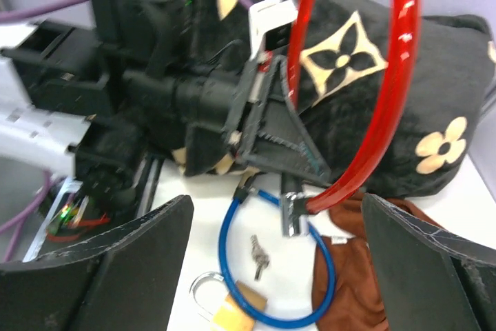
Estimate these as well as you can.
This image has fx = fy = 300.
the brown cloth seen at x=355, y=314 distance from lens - 41.7 cm.
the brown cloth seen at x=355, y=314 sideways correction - 10.8 cm right.
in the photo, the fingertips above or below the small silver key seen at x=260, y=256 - Above.
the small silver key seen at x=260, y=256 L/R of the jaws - Left.
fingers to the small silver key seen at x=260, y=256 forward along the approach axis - 9.6 cm.
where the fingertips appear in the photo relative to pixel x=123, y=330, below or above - Above.
